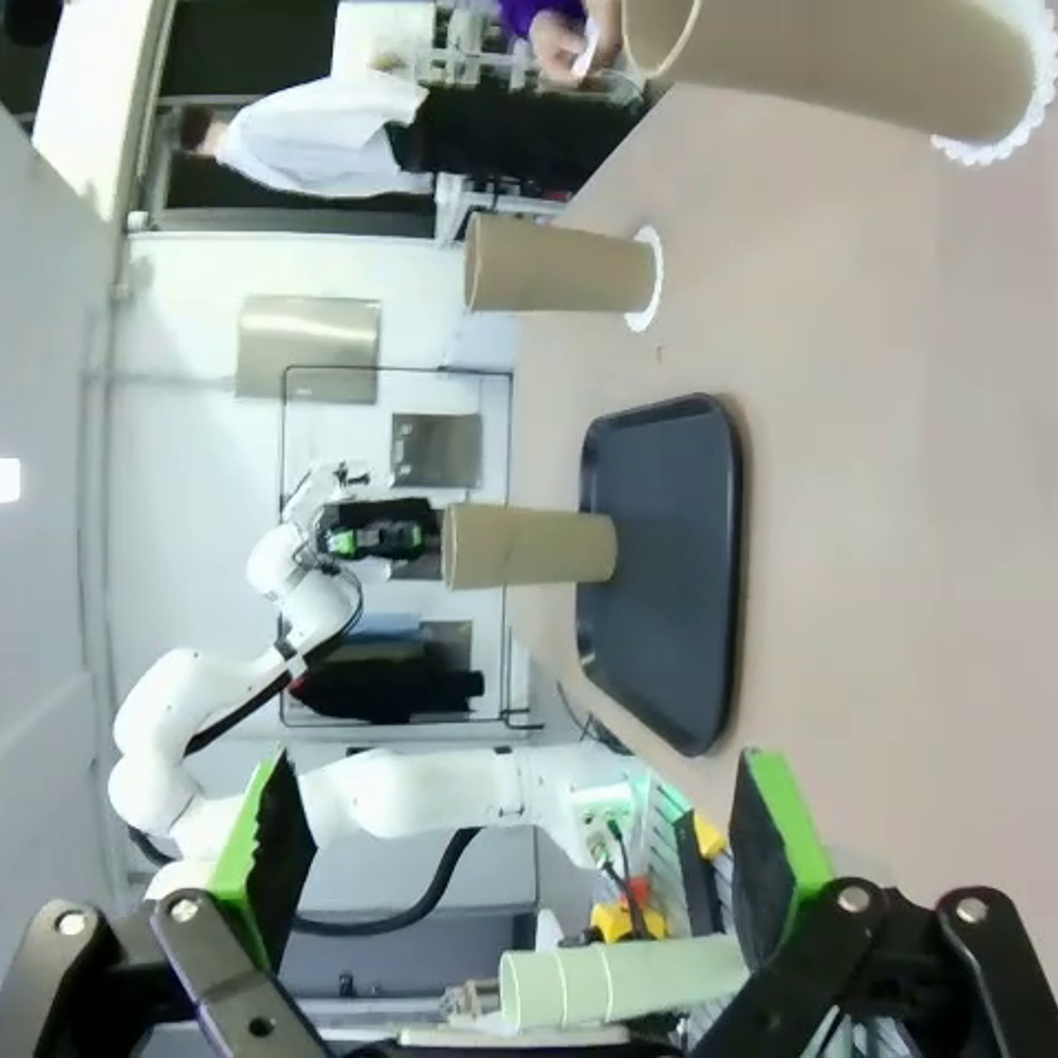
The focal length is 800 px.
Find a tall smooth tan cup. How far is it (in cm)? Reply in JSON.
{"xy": [494, 545], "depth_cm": 71.6}
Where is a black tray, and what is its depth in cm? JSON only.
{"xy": [662, 463], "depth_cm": 64.1}
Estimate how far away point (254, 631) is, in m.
4.210
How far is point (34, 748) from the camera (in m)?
3.072
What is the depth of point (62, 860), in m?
3.259
